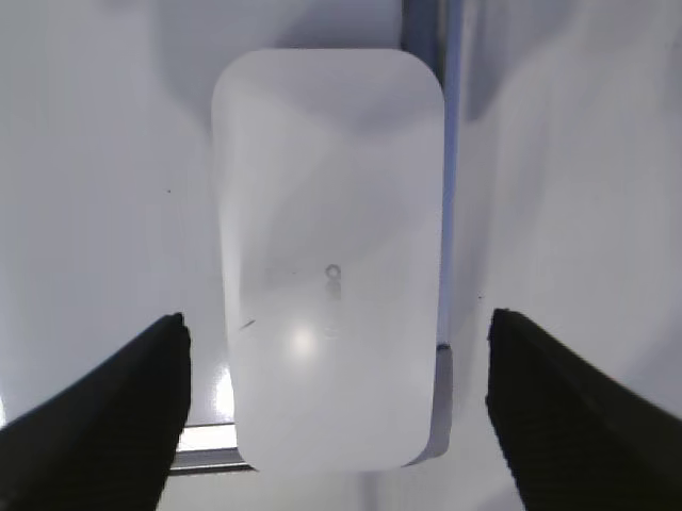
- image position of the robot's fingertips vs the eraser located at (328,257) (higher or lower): lower
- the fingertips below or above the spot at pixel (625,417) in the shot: above
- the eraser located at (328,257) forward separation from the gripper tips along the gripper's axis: 2.8 centimeters
